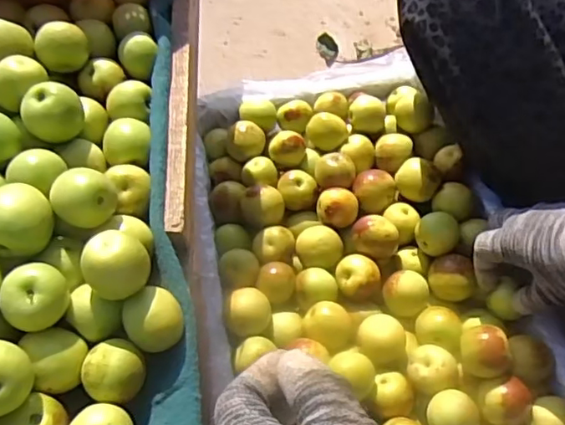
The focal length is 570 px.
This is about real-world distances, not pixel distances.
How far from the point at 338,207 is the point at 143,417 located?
262 mm

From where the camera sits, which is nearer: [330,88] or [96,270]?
[96,270]

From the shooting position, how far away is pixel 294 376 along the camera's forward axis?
0.23 m

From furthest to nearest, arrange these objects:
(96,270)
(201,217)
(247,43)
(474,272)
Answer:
(247,43) → (201,217) → (474,272) → (96,270)

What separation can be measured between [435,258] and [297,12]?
0.68 meters

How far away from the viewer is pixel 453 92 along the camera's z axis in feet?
1.44

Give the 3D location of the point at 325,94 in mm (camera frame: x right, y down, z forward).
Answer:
(45, -124, 603)

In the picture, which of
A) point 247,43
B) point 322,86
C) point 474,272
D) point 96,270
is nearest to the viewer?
point 96,270

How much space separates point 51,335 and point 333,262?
0.857 feet

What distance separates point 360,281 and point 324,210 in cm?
7.4

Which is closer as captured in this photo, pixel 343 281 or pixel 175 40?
pixel 175 40

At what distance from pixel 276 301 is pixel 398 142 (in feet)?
0.65

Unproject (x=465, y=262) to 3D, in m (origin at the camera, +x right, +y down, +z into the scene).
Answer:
(0.155, 0.042, 0.484)

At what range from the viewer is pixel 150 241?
34.8 centimetres

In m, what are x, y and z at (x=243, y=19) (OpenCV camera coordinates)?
(-0.070, -0.345, 1.025)

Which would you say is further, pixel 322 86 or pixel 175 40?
pixel 322 86

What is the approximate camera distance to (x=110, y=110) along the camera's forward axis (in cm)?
39.5

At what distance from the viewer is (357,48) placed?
97.7 centimetres

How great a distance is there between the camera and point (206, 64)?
3.130ft

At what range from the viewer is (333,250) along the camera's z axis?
506 millimetres

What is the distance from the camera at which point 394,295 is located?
481mm

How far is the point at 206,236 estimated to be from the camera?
51.8 cm

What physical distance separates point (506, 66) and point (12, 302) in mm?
357
